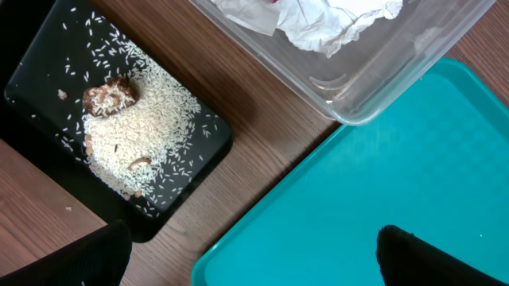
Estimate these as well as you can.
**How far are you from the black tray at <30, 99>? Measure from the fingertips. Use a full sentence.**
The gap between the jaw tips and the black tray is about 36.9 centimeters.

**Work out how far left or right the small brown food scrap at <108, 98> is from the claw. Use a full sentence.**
To line the gripper up with the small brown food scrap at <108, 98>, it needs to move 16.2 centimeters to the left.

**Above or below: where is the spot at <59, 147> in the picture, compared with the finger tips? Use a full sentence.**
The spot at <59, 147> appears above the finger tips in the picture.

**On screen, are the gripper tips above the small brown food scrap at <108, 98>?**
No.

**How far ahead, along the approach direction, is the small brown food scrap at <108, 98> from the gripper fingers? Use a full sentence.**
Along where the gripper points, the separation between its tips and the small brown food scrap at <108, 98> is 20.6 centimeters.

